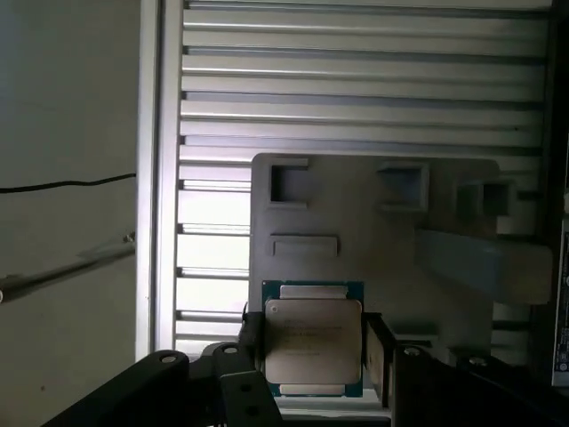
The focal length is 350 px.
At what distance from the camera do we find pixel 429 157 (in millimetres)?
312

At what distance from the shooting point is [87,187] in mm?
1146

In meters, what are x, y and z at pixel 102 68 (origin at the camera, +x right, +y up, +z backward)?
(-0.594, 0.487, -1.131)

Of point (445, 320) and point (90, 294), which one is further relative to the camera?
point (90, 294)

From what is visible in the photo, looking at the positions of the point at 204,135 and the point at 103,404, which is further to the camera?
the point at 204,135

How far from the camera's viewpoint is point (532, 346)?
31.4 cm

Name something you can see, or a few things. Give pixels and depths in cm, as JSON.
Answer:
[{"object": "grey fixture plate", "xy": [356, 214], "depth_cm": 30.8}]

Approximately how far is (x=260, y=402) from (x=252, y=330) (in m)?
0.055

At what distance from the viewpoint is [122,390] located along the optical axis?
0.288 ft

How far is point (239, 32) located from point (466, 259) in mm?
261

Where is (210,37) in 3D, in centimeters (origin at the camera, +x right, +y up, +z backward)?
(-6.7, 16.0, -31.1)

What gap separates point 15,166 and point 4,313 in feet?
1.612

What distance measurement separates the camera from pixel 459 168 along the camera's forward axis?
1.006ft

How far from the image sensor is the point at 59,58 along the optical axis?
1131 millimetres

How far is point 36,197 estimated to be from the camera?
1.149 m

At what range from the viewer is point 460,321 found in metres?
0.313

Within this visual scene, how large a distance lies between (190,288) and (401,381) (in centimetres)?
25.0

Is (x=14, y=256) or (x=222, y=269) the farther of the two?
(x=14, y=256)
